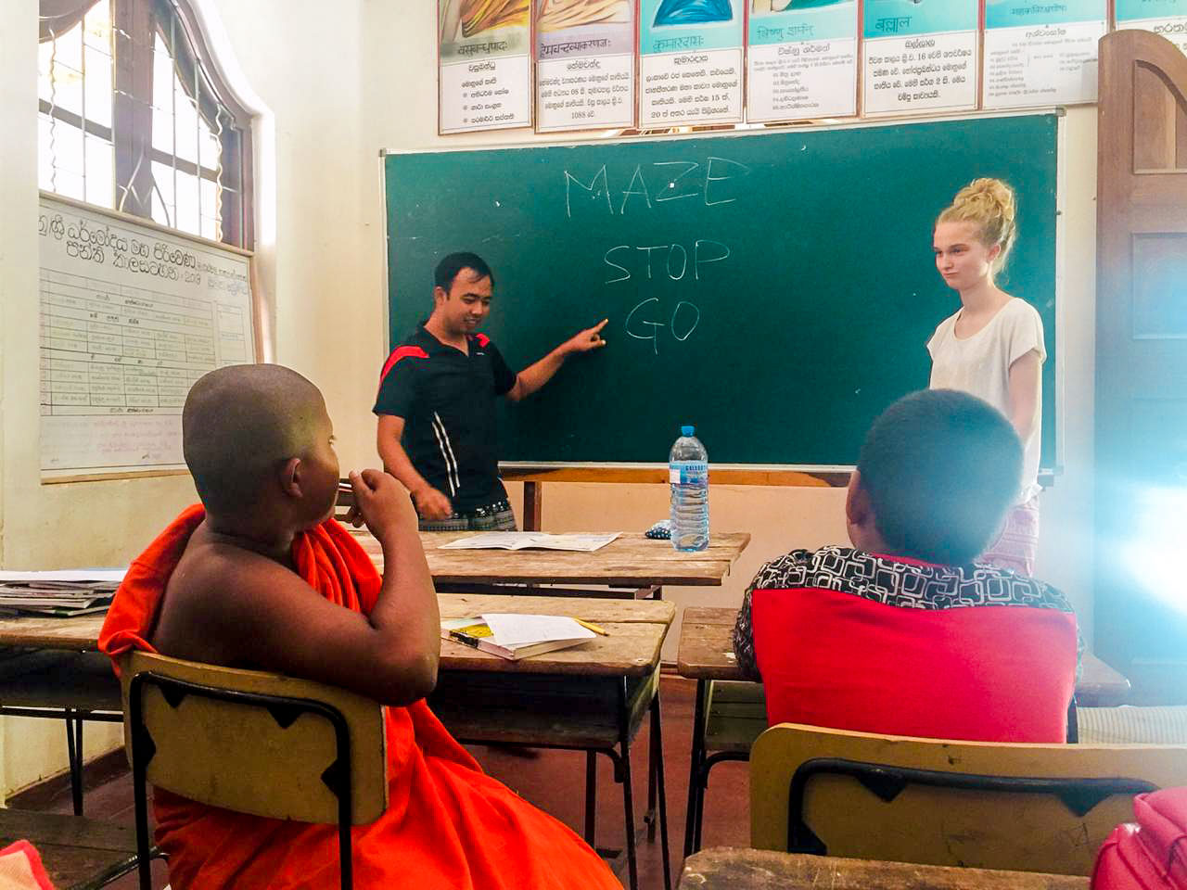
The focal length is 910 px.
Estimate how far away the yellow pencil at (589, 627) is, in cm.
165.9
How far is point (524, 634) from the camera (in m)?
1.571
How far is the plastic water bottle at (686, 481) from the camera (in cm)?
270.9
